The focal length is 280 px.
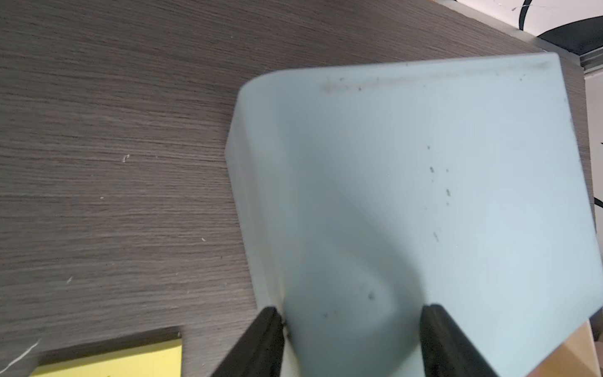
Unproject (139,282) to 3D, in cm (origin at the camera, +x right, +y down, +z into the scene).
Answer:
(-11.0, 6.0, 22.2)

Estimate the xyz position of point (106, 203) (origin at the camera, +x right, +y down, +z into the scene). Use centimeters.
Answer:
(-13.1, 0.8, 21.8)

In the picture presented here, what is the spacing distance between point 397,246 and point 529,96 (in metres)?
0.103

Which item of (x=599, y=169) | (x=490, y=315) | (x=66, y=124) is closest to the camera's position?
(x=490, y=315)

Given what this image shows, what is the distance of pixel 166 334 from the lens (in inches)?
8.88

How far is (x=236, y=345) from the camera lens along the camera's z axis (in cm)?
8.1

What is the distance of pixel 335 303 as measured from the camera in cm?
8.3

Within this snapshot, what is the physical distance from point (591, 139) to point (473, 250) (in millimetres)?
638

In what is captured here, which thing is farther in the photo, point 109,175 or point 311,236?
point 109,175

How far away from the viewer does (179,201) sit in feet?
0.755

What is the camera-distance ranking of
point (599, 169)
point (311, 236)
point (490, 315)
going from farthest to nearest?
point (599, 169)
point (490, 315)
point (311, 236)

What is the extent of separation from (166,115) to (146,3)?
84 mm

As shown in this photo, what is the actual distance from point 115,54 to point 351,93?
21.1 cm

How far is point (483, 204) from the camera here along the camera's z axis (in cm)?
10.6

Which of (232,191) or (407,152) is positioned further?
(232,191)

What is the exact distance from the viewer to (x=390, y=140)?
9.1 centimetres

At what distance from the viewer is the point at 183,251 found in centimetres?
23.0

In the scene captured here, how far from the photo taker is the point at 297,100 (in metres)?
0.082

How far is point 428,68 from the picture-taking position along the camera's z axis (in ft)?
0.323

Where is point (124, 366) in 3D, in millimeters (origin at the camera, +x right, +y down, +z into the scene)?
(-110, 105, 208)

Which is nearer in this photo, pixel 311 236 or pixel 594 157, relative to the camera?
pixel 311 236

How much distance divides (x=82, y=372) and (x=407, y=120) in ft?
0.773

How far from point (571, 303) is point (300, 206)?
14.8 cm
